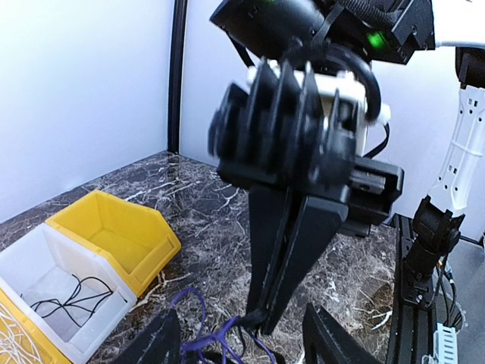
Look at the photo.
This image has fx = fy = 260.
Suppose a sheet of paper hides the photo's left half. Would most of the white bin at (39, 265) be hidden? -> yes
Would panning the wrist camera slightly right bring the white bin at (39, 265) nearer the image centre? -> no
